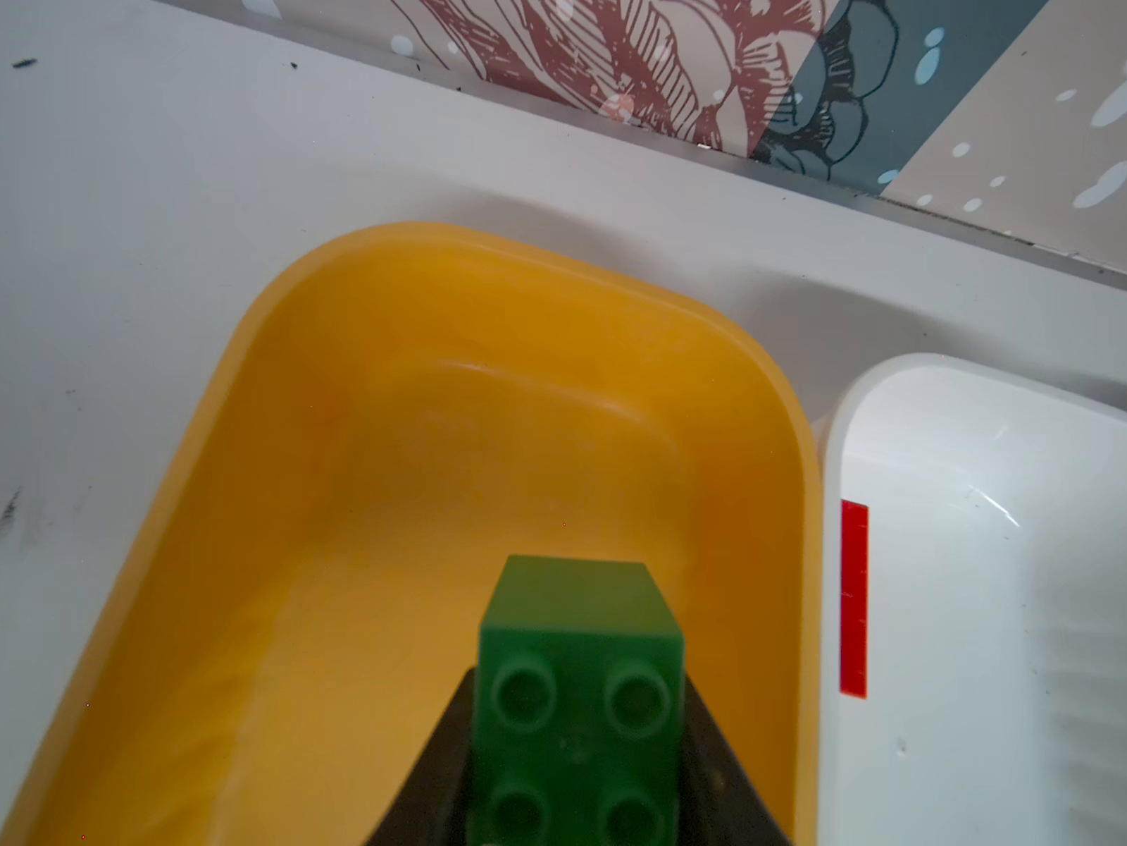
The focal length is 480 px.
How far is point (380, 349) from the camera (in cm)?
17.2
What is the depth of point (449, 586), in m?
0.170
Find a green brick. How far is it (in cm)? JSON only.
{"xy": [580, 629], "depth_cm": 7.1}
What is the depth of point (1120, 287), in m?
0.312
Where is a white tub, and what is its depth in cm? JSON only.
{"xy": [994, 409], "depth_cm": 17.5}
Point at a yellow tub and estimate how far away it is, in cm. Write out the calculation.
Location: (247, 381)
Endpoints: (139, 534), (820, 534)
Size in pixels = 820 - 139 = 681 px
True size ≈ 16.7 cm
Depth = focal length * true size / size in pixels = 480 * 16.7 / 681 = 11.8 cm
